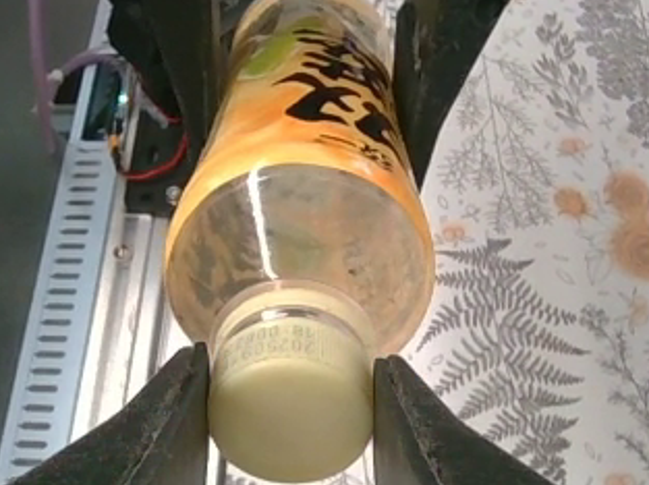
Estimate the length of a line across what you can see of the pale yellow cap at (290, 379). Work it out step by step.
True size ≈ 3.4 cm
Endpoints: (290, 289), (290, 481)
Apparent size = 481 − 289 = 192 px
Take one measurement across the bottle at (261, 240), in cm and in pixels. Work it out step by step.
True size ≈ 5.6 cm
Endpoints: (167, 260), (422, 208)
Apparent size = √((422 − 167)² + (260 − 208)²) = 260 px
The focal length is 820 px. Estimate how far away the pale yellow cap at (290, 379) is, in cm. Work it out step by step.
Distance = focal length × true size ÷ apparent size = 820 × 3.4 ÷ 192 = 14.5 cm
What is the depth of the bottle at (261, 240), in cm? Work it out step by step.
Distance = focal length × true size ÷ apparent size = 820 × 5.6 ÷ 260 = 17.7 cm
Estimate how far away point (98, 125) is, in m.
0.584
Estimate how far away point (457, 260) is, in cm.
51.9
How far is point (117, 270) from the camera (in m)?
0.527
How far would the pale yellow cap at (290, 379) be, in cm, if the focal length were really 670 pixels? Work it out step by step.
Distance = focal length × true size ÷ apparent size = 670 × 3.4 ÷ 192 = 11.9 cm
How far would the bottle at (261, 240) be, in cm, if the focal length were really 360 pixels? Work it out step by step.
Distance = focal length × true size ÷ apparent size = 360 × 5.6 ÷ 260 = 7.8 cm
